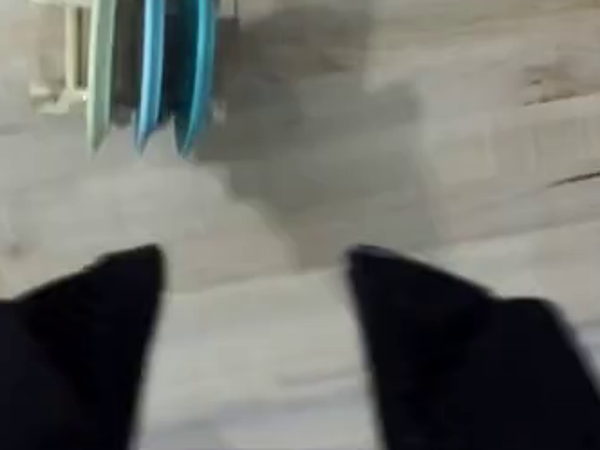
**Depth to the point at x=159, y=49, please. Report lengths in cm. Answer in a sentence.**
It's 33.0 cm away.

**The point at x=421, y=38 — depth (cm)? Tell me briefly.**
About 44.6 cm from the camera.

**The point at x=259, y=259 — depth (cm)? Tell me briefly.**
Roughly 47.1 cm.

